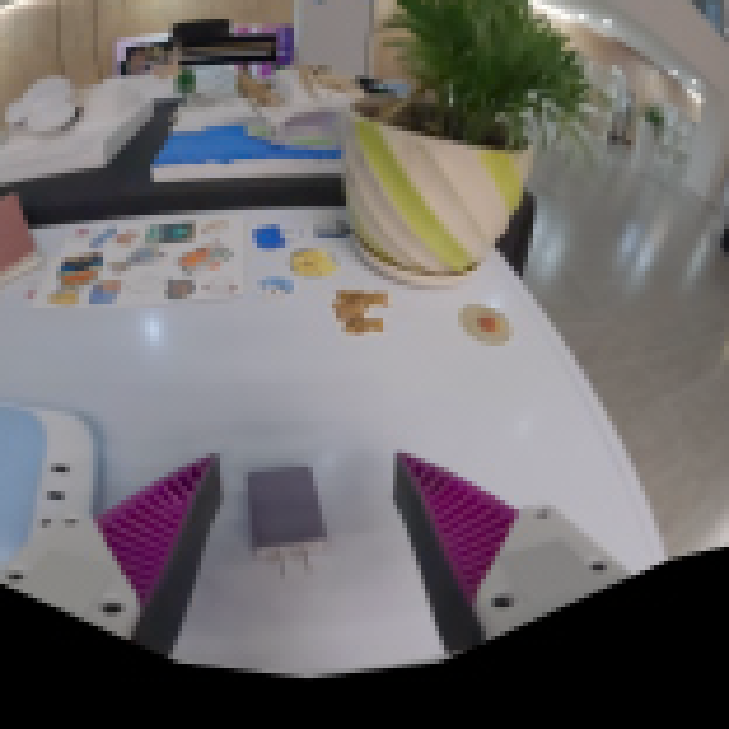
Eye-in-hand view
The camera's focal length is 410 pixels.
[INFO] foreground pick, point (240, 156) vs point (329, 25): point (240, 156)
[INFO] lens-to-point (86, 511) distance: 0.177m
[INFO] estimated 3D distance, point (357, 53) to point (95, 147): 2.975m
